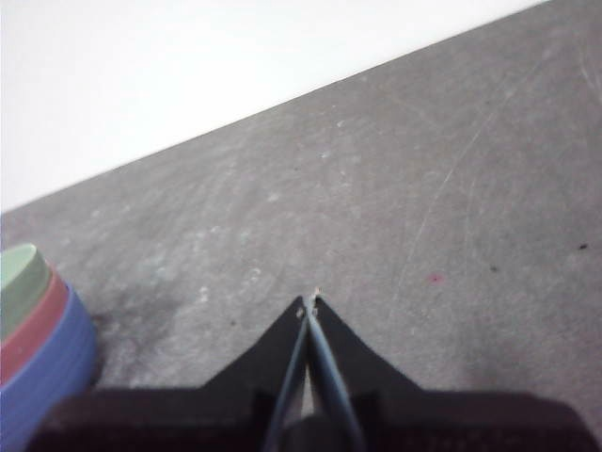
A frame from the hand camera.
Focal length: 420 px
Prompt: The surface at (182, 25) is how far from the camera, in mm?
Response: 707 mm

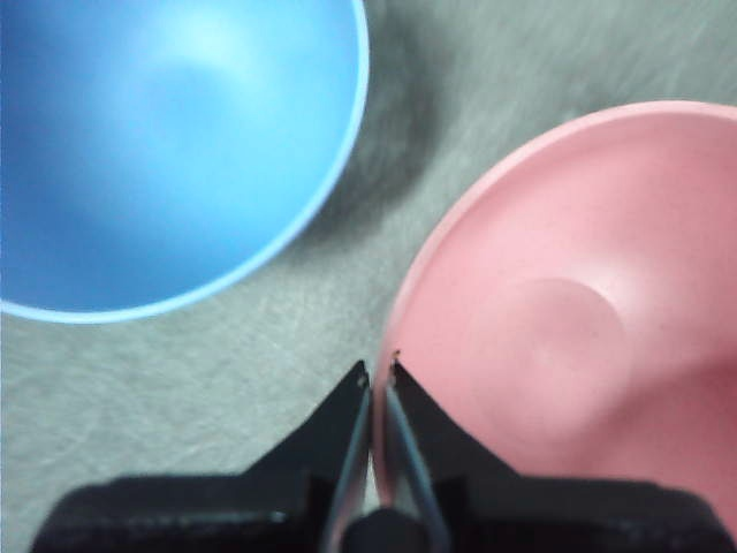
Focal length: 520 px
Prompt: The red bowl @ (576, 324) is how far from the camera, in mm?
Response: 180 mm

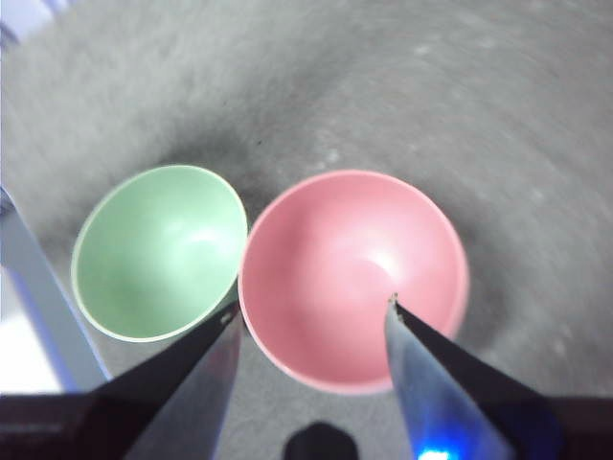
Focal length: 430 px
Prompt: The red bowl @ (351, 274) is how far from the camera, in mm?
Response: 364 mm

